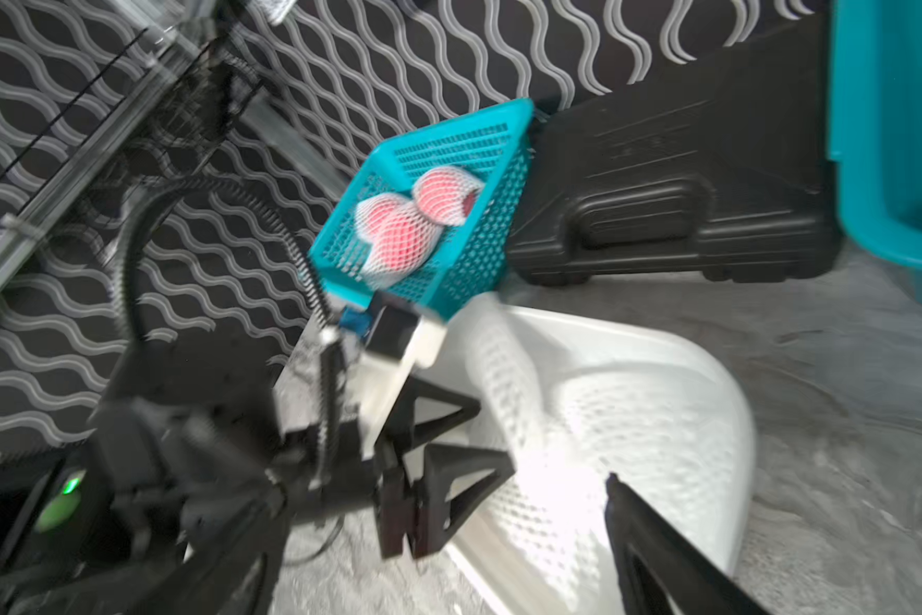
Sideways, where's the black case at <681, 175> compared to the fingertips?
1) 16.8 centimetres left
2) 16.8 centimetres right
2
Sideways, where's the teal basket at <480, 142> compared to the fingertips?
1) 3.5 centimetres right
2) 3.5 centimetres left
1
How far is the teal basket at <480, 142> displaced vertically from the end effector's aim, in the end effector frame?
1) 6.3 centimetres down
2) 6.3 centimetres up
2
If the gripper moves 70 centimetres in the direction it points, is it still short of the teal basket at <480, 142>, or not?
1) No
2) Yes
1
How far forward until the jaws are level with the black case at <681, 175>?
1) 20.9 centimetres
2) 31.2 centimetres
3) 46.6 centimetres
4) 14.0 centimetres
1
